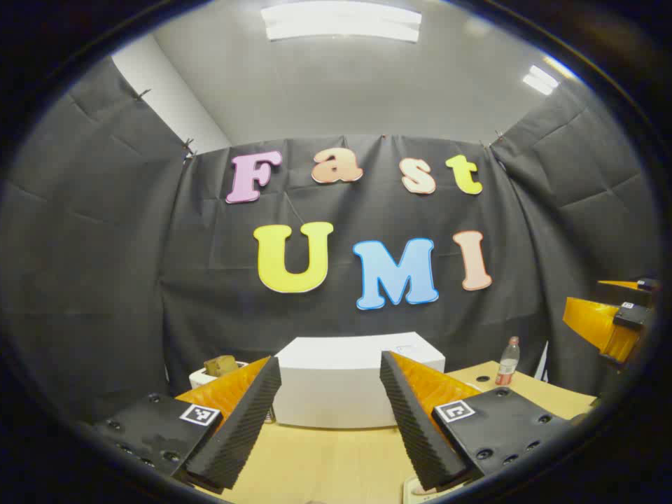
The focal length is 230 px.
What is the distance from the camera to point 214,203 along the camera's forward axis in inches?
41.42

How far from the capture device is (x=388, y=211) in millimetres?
1063

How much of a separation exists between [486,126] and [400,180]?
219.7 centimetres

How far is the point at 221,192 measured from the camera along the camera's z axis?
1.084 meters

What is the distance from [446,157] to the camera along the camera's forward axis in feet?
3.939

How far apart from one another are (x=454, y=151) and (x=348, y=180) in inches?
32.57

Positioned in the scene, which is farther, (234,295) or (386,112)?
(386,112)

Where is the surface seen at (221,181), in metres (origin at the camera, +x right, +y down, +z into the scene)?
(-0.648, -0.461, 1.101)

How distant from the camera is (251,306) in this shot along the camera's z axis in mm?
897

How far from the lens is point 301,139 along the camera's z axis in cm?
125.7

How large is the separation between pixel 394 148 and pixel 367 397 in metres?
1.395

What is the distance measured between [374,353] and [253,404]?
1.817 ft

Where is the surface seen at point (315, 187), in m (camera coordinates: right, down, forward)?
(-0.104, -0.376, 1.110)

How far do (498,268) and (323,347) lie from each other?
38.95 inches

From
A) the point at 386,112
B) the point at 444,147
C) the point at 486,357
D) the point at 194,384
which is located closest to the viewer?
the point at 194,384

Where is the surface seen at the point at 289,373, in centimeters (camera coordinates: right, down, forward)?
(-11.2, 34.2, 47.1)

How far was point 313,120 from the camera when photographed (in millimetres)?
2259

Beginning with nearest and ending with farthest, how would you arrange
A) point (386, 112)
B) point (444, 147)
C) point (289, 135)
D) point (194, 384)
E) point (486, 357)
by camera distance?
point (194, 384) < point (486, 357) < point (444, 147) < point (386, 112) < point (289, 135)

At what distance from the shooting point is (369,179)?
1124mm

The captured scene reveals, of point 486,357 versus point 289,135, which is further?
point 289,135

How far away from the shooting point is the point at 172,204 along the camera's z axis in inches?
38.35

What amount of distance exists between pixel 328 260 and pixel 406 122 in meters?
2.352

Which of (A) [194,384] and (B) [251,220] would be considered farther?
(B) [251,220]
